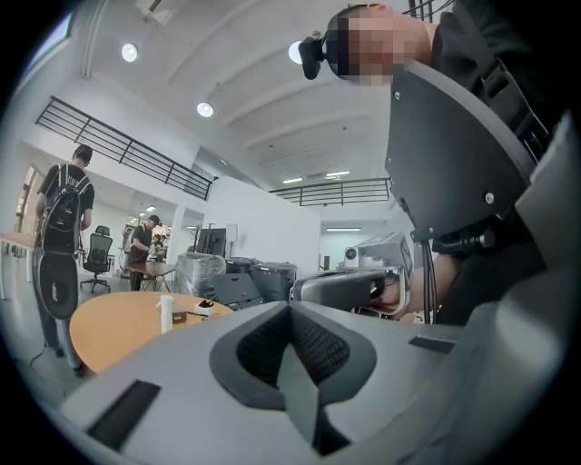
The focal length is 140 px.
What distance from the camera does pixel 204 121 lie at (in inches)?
210.01

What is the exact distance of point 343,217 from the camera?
5542 millimetres

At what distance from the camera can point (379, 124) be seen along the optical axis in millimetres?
4991

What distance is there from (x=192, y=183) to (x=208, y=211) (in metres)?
1.557

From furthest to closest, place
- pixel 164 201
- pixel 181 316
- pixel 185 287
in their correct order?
pixel 164 201 → pixel 185 287 → pixel 181 316

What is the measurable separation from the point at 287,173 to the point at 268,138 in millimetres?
3392

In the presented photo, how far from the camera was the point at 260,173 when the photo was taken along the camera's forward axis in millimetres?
9687

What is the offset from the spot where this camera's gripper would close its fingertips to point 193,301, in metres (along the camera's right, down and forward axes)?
(-1.133, 0.783, 1.177)

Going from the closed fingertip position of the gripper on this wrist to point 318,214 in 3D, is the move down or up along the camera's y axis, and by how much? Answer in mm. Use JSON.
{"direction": "up", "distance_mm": 459}

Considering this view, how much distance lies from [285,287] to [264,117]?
7.669m

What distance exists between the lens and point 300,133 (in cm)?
660.5

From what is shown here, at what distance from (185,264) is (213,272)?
1.818ft

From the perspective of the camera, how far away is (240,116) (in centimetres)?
570.1

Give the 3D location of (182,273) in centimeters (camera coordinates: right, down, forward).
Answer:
(-197.6, 82.0, 206.4)

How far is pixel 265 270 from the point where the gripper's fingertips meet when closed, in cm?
264.3

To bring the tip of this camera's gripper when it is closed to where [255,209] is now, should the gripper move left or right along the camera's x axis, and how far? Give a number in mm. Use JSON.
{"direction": "left", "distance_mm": 1250}

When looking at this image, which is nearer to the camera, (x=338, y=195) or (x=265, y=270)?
(x=265, y=270)

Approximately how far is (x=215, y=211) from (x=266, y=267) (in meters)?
4.594

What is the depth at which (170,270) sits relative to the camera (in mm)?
2342

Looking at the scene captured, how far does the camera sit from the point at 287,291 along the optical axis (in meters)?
2.511

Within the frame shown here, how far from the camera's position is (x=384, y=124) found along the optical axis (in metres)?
4.875

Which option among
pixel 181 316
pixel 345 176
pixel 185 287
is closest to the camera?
pixel 181 316

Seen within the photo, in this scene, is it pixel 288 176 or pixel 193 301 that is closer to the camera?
pixel 193 301

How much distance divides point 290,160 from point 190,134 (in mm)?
6205

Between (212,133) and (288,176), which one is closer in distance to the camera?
(212,133)

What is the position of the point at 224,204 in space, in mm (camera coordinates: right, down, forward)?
(-2872, -1066, 5567)

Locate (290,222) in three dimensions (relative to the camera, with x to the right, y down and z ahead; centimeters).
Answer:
(0.7, -18.7, 403.0)
